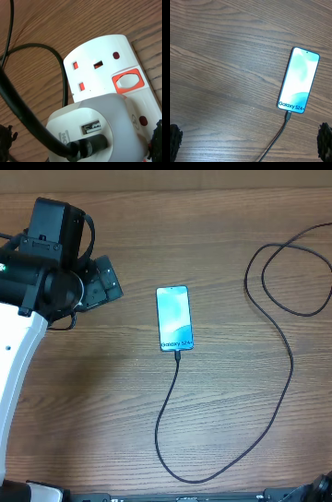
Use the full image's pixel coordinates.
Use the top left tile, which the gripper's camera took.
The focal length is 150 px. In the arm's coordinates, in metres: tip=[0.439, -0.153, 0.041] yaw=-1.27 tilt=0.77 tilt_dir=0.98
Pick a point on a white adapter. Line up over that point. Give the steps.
White adapter: at (88, 131)
Spot straight below the gripper: (82, 133)
Gap right in the image ~ 0.007 m
Gap up in the image ~ 0.003 m
Image right, in the arm's axes = (cos(yaw), sin(yaw)) = (cos(-1.27), sin(-1.27)) = (0.296, -0.955)
Image up, in the arm's axes = (-sin(yaw), cos(yaw)) = (0.955, 0.296)
Move = gap right * image right + gap up * image up = 0.007 * (0.296, -0.955) + 0.003 * (0.955, 0.296) = (0.005, -0.006) m
New position = tip + move = (0.439, -0.153) + (0.005, -0.006) = (0.444, -0.159) m
Length of the move = sqrt(0.005**2 + (-0.006)**2) = 0.008 m
Lined up already (within 0.02 m)? 0.008 < 0.02, so yes
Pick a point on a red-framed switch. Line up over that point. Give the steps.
Red-framed switch: at (128, 82)
Spot straight below the gripper: (82, 133)
Gap right in the image ~ 0.023 m
Gap up in the image ~ 0.036 m
Image right, in the arm's axes = (cos(yaw), sin(yaw)) = (cos(-1.27), sin(-1.27)) = (0.296, -0.955)
Image up, in the arm's axes = (-sin(yaw), cos(yaw)) = (0.955, 0.296)
Move = gap right * image right + gap up * image up = 0.023 * (0.296, -0.955) + 0.036 * (0.955, 0.296) = (0.041, -0.011) m
New position = tip + move = (0.439, -0.153) + (0.041, -0.011) = (0.480, -0.164) m
Length of the move = sqrt(0.041**2 + (-0.011)**2) = 0.042 m
Lined up already (within 0.02 m)? 0.042 >= 0.02, so no
